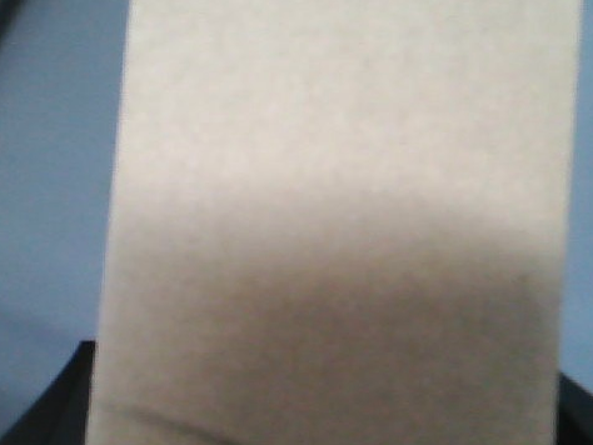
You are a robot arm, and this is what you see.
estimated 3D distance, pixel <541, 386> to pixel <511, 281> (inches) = 0.5
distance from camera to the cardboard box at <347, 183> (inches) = 3.1
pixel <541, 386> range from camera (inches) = 3.1
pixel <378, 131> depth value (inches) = 3.1
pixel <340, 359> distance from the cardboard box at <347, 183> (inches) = 0.9
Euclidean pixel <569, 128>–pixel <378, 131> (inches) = 1.0
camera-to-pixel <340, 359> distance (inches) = 3.1
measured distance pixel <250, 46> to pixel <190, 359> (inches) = 1.6
